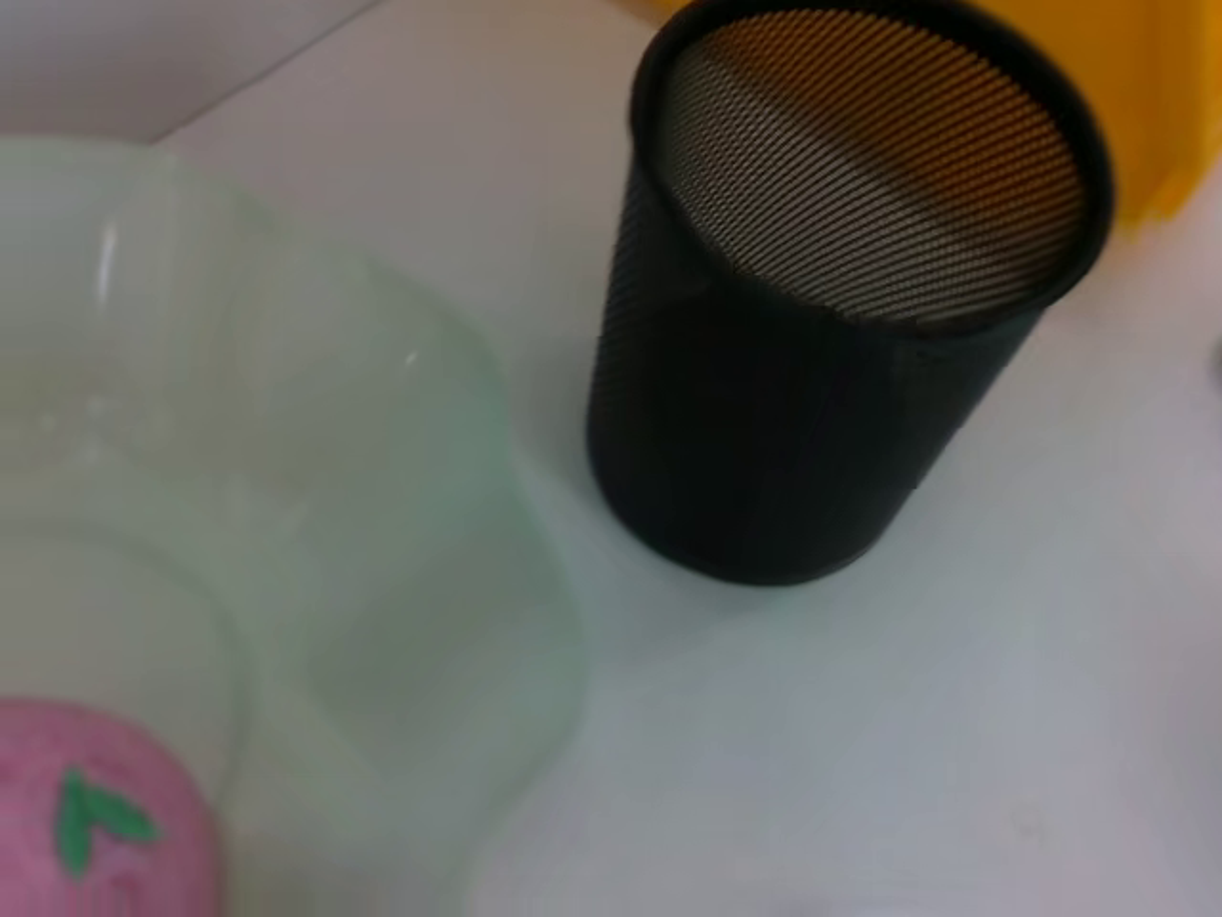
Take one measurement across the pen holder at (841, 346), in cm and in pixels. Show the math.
Actual span ≈ 7.7 cm
Opposite edges: (614, 259), (1039, 318)
Span in pixels = √((1039 − 614)² + (318 − 259)²) = 429 px
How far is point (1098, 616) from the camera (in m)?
0.276
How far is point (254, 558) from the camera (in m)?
0.257
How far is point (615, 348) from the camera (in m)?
0.238
